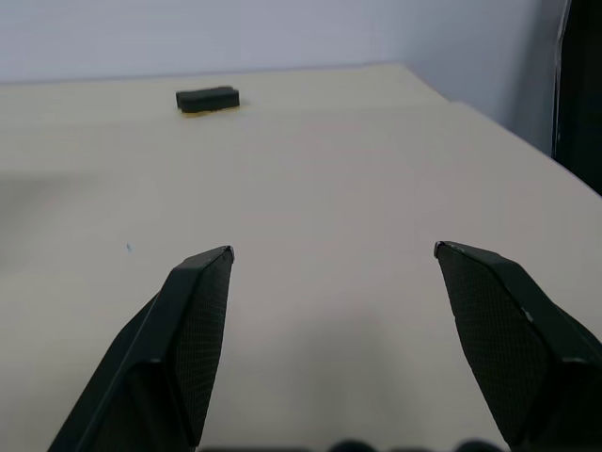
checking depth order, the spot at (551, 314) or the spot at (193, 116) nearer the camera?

the spot at (551, 314)

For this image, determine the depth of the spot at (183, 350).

6.5 cm

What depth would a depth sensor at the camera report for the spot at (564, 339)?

6.1 cm

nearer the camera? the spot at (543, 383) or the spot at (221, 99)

the spot at (543, 383)

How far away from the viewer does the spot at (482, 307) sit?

7.9 cm

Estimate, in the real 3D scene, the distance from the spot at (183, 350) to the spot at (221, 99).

42.2 cm

